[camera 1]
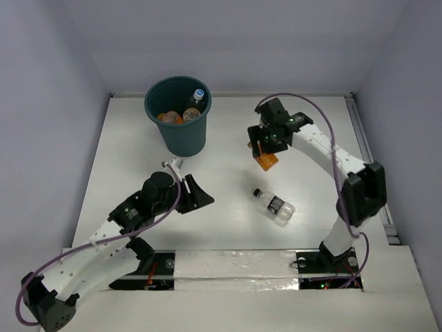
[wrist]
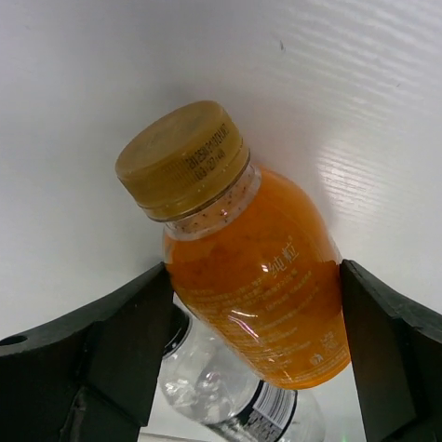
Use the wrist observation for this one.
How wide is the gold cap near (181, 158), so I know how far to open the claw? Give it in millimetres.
40 millimetres.
